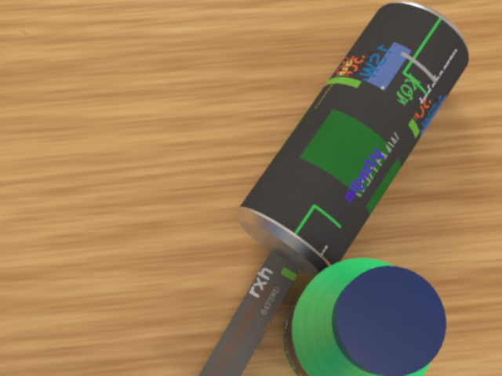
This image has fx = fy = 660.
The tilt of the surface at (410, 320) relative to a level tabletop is 0 degrees.
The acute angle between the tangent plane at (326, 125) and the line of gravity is 63 degrees.
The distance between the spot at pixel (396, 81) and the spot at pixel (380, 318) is 149 mm.
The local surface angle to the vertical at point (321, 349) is 21 degrees.
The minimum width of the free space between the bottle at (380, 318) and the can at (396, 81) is 4 mm.
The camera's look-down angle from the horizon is 75 degrees.
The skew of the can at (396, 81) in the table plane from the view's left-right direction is 56 degrees.
